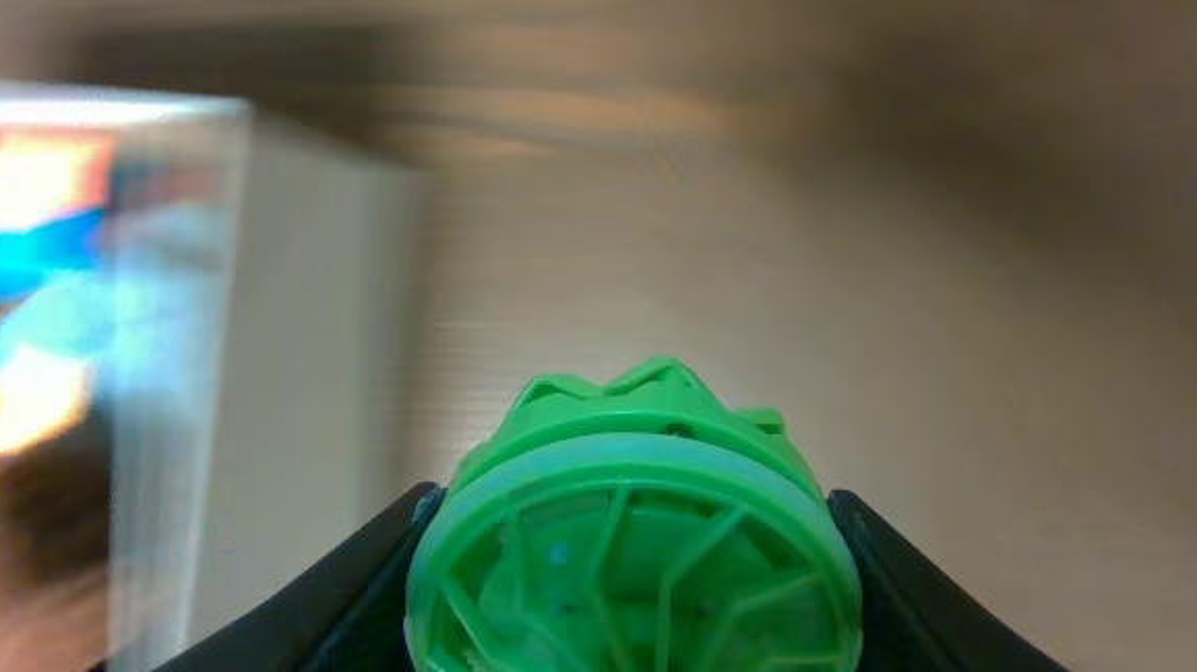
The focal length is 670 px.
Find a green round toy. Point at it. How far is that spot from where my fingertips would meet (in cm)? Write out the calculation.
Where the fingertips would meet: at (625, 543), depth ≈ 9.5 cm
Green round toy: at (629, 551), depth ≈ 7.4 cm
Ahead = object depth - fingertip depth = 7.4 - 9.5 = -2.1 cm
Right of the fingertips ≈ 0.1 cm
Down from the fingertips ≈ -0.7 cm
Straight-line distance = √(ahead² + right² + down²) = √((-2.1)² + 0.1² + (-0.7)²) = 2.2 cm
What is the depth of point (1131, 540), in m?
0.216
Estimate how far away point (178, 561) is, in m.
0.268
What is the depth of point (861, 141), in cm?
23.4
